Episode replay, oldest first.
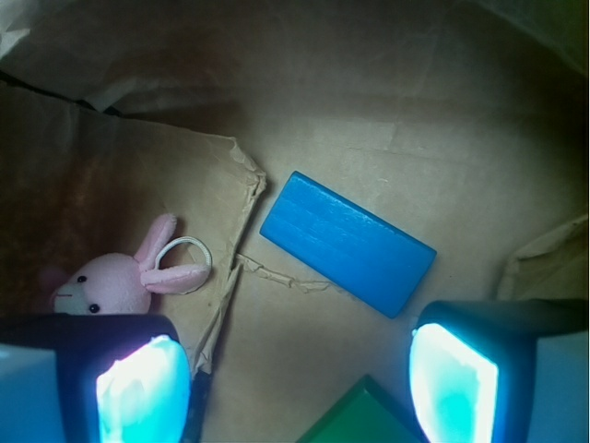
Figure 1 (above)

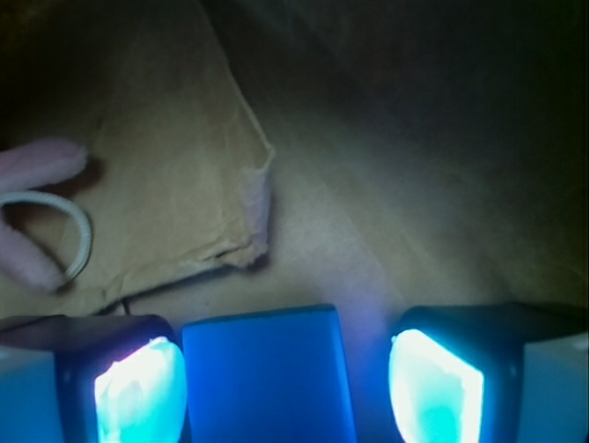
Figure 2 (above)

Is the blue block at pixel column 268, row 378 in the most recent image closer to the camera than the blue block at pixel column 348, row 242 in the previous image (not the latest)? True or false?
True.
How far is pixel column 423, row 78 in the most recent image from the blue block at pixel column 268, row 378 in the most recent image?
Approx. 6.7 centimetres.
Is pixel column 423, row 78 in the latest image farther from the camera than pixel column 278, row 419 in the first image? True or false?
False.
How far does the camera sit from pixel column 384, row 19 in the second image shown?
Approx. 6.1 centimetres.
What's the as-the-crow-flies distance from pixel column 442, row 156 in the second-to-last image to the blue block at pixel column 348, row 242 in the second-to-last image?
Approx. 5.2 centimetres.
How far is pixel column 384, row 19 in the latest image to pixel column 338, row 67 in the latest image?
Approx. 1.5 centimetres.
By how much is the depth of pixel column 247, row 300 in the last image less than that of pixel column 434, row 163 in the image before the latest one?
4.9 centimetres.
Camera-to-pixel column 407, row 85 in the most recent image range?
Approx. 6.4 centimetres.
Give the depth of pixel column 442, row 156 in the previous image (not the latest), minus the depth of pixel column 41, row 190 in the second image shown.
4.5 centimetres.
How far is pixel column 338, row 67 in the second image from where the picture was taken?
Approx. 7.2 centimetres.
